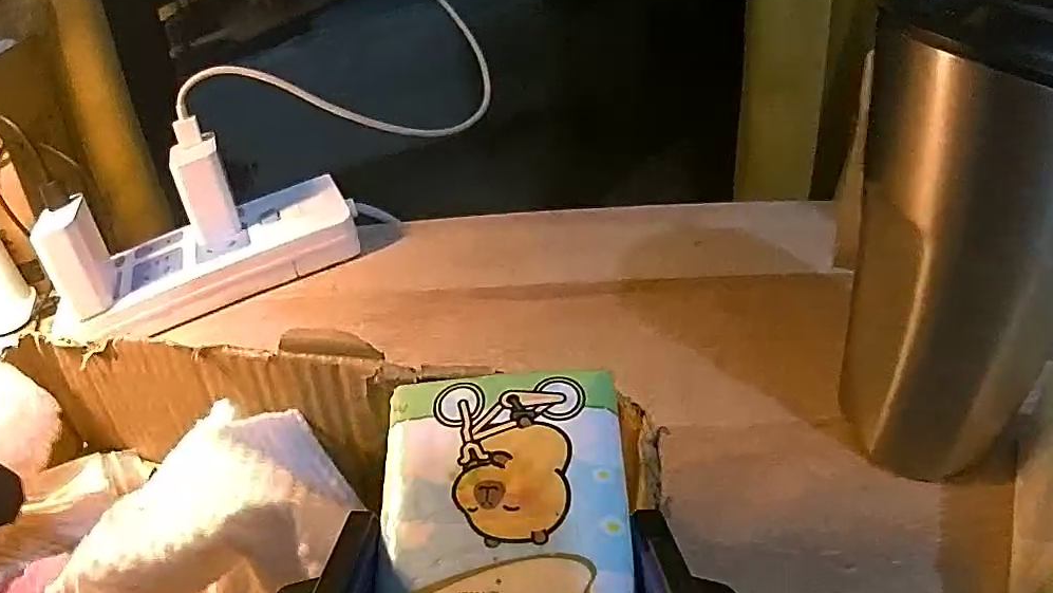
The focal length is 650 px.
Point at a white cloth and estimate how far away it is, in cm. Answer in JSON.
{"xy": [245, 505], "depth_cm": 12.8}
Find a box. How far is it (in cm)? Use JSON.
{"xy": [139, 395], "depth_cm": 22.1}
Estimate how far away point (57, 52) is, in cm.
36.6
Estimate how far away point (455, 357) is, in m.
0.29
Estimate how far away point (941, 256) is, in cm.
15.3
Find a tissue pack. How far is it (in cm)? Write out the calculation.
Position in the image: (509, 558)
Edges: (384, 547), (631, 538)
Size in pixels = sqrt((631 - 384)^2 + (547 - 538)^2) = 247 px
Physical size: about 4.2 cm
Depth = focal length * physical size / size in pixels = 650 * 4.2 / 247 = 11.1 cm
